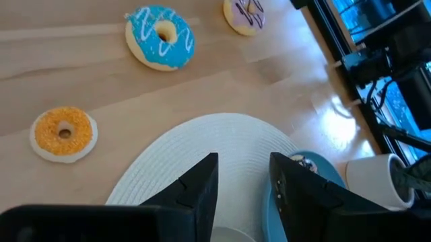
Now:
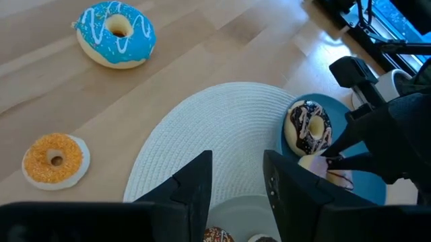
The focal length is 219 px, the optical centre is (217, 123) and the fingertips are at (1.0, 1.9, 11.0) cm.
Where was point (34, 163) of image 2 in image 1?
[45, 129]
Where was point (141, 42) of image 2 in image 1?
[180, 51]
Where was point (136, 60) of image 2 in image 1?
[169, 66]
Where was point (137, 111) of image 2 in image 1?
[153, 112]
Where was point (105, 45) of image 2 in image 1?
[149, 43]
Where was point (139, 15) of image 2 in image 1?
[186, 27]
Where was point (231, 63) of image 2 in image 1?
[250, 97]
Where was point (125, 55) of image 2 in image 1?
[162, 58]
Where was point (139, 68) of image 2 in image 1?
[169, 73]
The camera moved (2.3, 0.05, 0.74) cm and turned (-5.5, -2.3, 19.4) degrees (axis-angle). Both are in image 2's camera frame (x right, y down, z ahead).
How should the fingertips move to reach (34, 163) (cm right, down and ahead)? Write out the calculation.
Match in image 1: (45, 129)
Lens distortion: small
Without the rotation = (45, 129) rotated by (5.5, 2.3, -19.4) degrees = (68, 162)
Shift in x = 68 - 34 = 34 px
Pixels from centre = 68 - 217 = -149 px
Depth = (focal length * move right - pixels from centre * move ahead) / shift = (219 * 2.3 - (-149) * 0.74) / 34 = (503.7 - (-110.26)) / 34 = 613.96 / 34 = 18.1 cm
Right of the camera: about -15.4 cm
Down from the camera: about 3.4 cm
From the fingertips = (right, down, depth) - fingertips = (-15.4, 3.4, 18.1) - (1.0, 1.9, 11.0) = (-16.4, 1.5, 7.1) cm
Would closing now pinch that exact spot? no
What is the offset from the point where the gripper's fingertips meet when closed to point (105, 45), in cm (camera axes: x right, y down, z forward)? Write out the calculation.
Match in image 1: (149, 43)
Lens distortion: small
Without the rotation = (149, 43) rotated by (5.5, 2.3, -19.4) degrees = (130, 47)
Shift in x = 130 - 105 = 25 px
Pixels from centre = 130 - 217 = -87 px
Depth = (focal length * move right - pixels from centre * move ahead) / shift = (219 * 2.3 - (-87) * 0.74) / 25 = (503.7 - (-64.38)) / 25 = 568.08 / 25 = 22.7 cm
Right of the camera: about -11.8 cm
Down from the camera: about -8.2 cm
From the fingertips = (right, down, depth) - fingertips = (-11.8, -8.2, 22.7) - (1.0, 1.9, 11.0) = (-12.8, -10.1, 11.7) cm
Would closing now pinch that exact spot? no
